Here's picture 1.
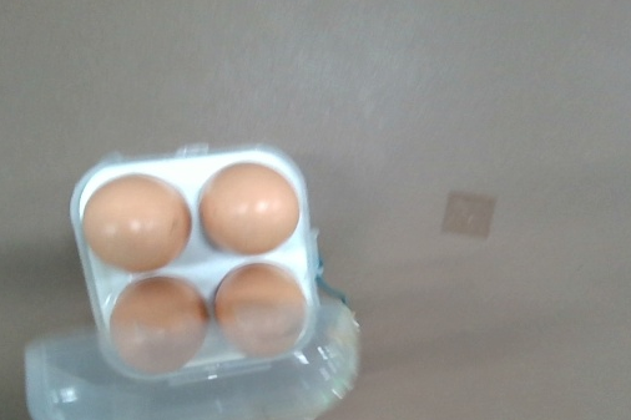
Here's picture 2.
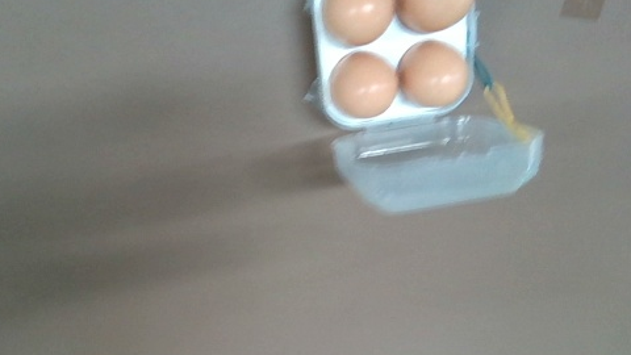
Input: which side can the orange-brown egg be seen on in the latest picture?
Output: right
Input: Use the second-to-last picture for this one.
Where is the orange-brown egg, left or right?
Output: left
